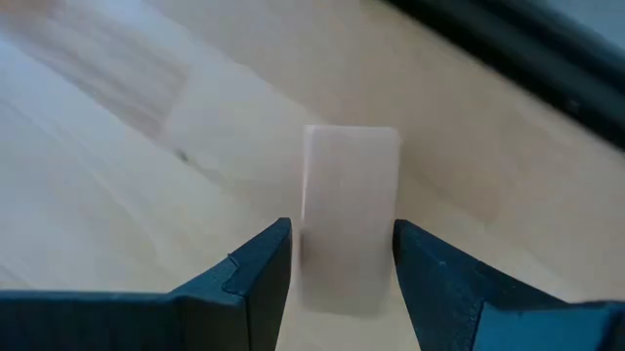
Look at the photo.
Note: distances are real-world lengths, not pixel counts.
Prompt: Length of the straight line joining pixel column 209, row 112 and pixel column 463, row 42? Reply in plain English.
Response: Measured in 3D, the distance from pixel column 209, row 112 to pixel column 463, row 42 is 11.6 cm.

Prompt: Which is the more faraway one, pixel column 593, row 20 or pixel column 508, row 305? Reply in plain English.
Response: When pixel column 593, row 20 and pixel column 508, row 305 are compared by camera distance, the farther is pixel column 593, row 20.

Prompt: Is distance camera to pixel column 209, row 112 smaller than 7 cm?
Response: No.

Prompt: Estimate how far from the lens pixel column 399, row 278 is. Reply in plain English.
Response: Measured from the camera, pixel column 399, row 278 is 9.7 cm away.

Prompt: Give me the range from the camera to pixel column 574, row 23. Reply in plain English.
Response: The z-distance from the camera to pixel column 574, row 23 is 12.7 cm.

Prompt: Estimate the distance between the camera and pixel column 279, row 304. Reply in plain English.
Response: The estimated depth of pixel column 279, row 304 from the camera is 8.4 cm.

